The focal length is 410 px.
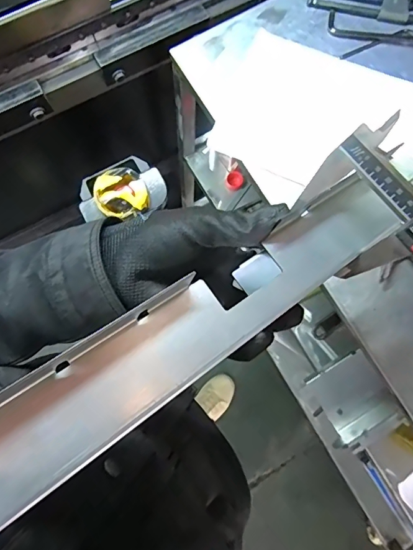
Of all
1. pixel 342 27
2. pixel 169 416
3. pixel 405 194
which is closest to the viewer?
pixel 405 194

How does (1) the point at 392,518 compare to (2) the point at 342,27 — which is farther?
(1) the point at 392,518

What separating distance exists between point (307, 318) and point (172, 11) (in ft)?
2.138

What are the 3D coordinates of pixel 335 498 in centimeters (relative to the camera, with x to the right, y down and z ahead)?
(40.6, 70.3, 145.3)

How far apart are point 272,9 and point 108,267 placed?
553 millimetres

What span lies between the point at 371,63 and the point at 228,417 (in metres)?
1.218

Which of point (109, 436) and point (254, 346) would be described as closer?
point (109, 436)

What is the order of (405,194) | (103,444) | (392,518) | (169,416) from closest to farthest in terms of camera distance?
1. (103,444)
2. (405,194)
3. (169,416)
4. (392,518)

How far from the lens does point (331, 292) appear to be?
1.827ft

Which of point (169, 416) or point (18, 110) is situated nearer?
point (169, 416)

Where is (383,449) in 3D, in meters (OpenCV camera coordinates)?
(0.340, 0.331, 0.877)

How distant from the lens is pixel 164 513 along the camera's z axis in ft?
1.106

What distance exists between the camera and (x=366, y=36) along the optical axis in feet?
1.998

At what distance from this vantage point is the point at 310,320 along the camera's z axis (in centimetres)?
90.4

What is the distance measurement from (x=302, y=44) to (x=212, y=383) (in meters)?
1.127

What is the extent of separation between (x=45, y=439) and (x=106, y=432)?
29 millimetres

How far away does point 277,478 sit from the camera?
1492 millimetres

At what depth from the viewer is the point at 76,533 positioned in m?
0.264

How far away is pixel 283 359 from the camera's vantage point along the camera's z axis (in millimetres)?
1460

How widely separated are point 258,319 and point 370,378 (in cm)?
64.9

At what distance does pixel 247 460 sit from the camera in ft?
4.943

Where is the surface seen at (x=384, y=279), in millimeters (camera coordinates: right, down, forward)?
(231, 3, 563)

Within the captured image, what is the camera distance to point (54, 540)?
253mm
